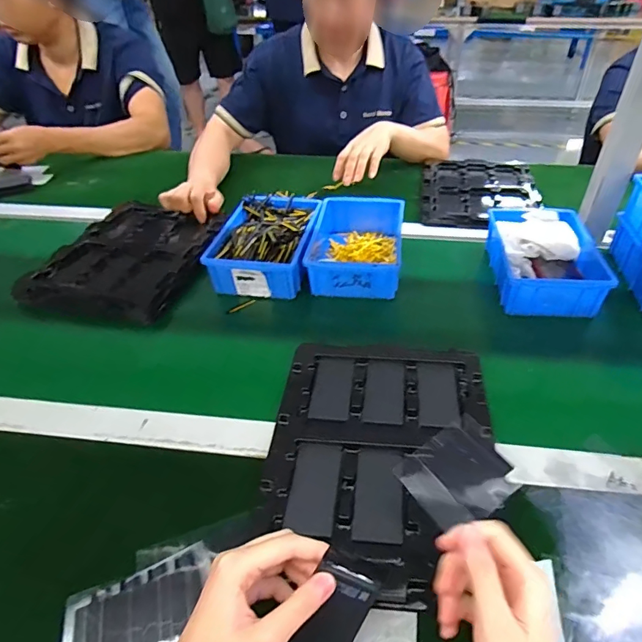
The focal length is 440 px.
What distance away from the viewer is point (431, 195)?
83.4cm

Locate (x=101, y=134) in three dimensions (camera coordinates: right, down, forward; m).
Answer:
(-0.491, -0.424, 1.054)

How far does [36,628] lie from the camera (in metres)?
0.390

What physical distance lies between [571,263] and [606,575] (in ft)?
1.424

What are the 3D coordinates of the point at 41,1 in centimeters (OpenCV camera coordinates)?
(-58.4, -67.5, 99.4)

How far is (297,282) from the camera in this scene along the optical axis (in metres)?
0.629

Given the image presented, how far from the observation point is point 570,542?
36.2 cm

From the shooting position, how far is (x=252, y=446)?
45.9 centimetres

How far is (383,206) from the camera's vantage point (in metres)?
0.742

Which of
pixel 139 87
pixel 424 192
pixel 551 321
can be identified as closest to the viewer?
pixel 551 321

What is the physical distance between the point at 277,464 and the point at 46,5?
3.703 ft

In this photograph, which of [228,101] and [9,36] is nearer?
[228,101]

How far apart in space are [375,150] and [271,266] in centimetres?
38.5

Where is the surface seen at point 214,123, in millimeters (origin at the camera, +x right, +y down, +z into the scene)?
(-222, -426, 979)

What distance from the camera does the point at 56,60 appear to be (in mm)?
1165

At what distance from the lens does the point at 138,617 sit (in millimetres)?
359

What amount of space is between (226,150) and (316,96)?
0.774ft

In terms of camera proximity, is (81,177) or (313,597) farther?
(81,177)

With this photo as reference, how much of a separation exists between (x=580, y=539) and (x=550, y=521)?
0.026 meters

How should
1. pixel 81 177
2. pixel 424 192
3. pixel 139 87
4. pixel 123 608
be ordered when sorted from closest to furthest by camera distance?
pixel 123 608
pixel 424 192
pixel 81 177
pixel 139 87

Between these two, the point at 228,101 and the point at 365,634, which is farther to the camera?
the point at 228,101

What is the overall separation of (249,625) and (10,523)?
1.004 ft

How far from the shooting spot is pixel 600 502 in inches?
15.14
